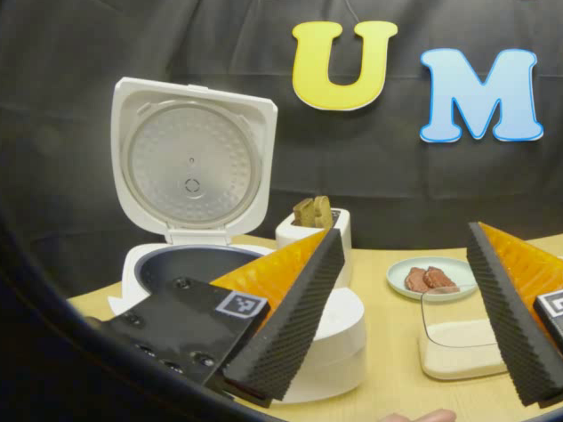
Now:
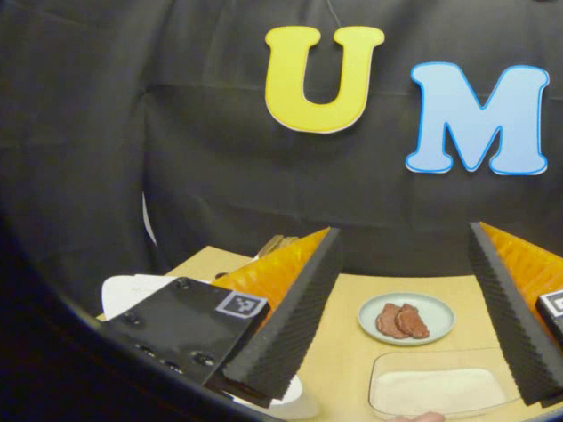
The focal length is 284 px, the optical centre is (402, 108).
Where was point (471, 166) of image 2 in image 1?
[478, 135]
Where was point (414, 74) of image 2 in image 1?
[424, 59]
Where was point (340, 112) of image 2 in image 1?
[361, 92]
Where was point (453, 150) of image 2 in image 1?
[461, 122]
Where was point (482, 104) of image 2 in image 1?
[483, 81]
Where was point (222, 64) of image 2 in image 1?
[250, 54]
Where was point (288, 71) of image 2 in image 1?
[314, 59]
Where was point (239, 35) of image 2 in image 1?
[266, 30]
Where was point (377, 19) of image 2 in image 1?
[390, 15]
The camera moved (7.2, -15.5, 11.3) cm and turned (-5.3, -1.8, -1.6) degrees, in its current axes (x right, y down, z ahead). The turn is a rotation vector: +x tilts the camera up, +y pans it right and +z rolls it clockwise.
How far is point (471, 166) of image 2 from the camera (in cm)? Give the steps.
Same point in image 1: (478, 135)
Lens distortion: too large to triangulate
Depth by eye ≈ 71.7 cm
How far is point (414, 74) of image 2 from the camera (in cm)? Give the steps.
Same point in image 1: (424, 59)
Lens distortion: too large to triangulate
Depth by eye ≈ 75.0 cm
